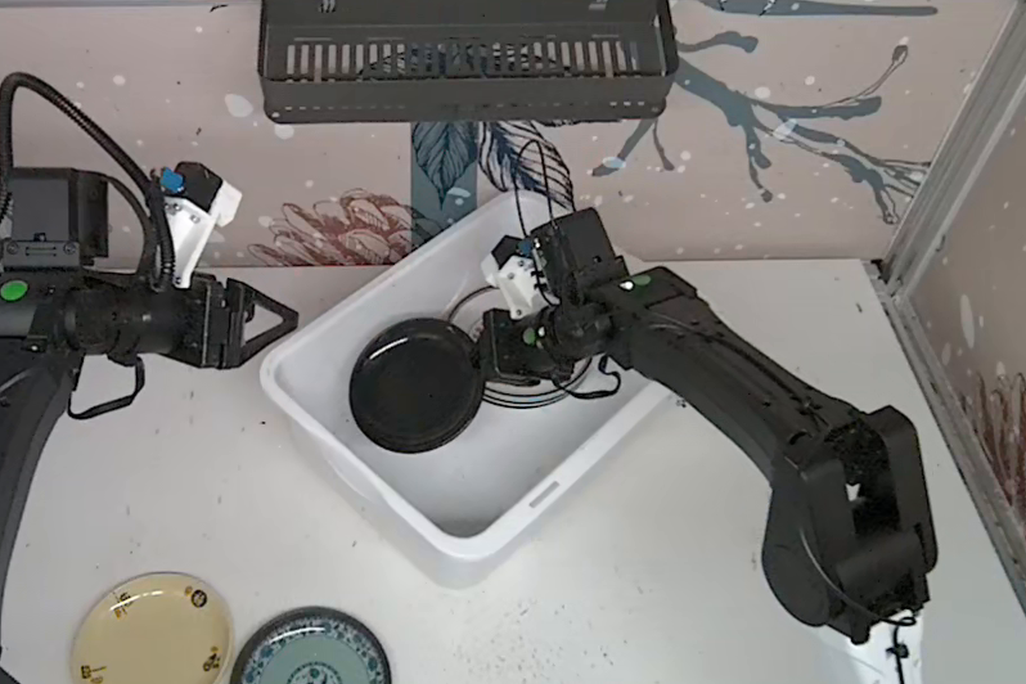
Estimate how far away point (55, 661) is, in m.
0.906
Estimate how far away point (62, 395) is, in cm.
55.9
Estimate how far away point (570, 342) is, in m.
0.764
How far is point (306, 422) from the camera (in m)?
0.912
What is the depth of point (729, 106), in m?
1.095
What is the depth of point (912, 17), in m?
0.992
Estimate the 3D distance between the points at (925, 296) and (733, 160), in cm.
34.9
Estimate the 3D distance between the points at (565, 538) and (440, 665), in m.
0.193
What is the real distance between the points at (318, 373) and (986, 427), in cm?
78.4
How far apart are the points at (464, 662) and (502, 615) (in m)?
0.064
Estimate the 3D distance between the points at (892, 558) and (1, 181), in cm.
62.6
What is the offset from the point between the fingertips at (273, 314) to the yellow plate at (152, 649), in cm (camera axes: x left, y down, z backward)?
13.5, 32.0, -12.7
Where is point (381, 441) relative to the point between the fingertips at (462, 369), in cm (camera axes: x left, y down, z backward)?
8.5, 7.5, 1.0
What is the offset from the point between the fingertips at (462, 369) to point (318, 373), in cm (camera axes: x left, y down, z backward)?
15.3, 0.4, -1.5
